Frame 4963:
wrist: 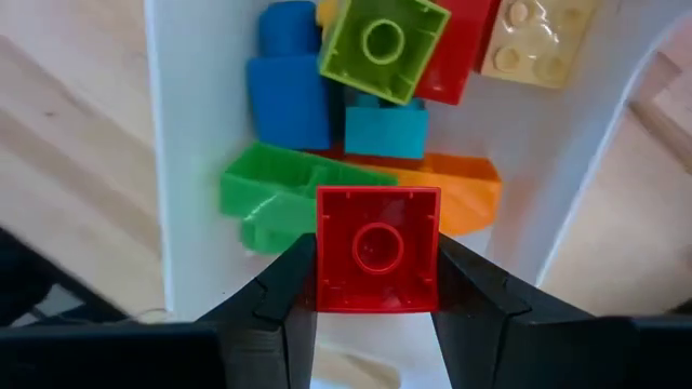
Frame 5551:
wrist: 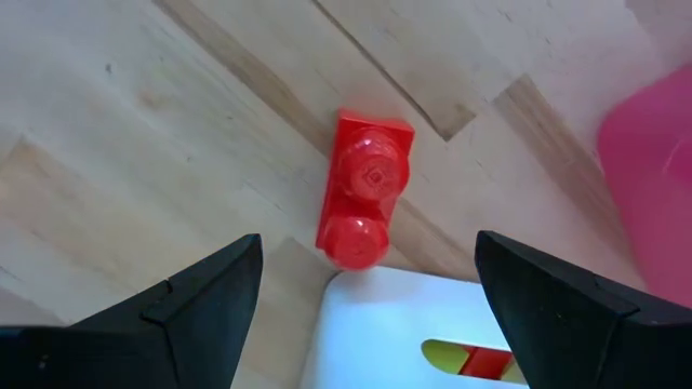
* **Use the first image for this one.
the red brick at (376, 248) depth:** 9.3 cm
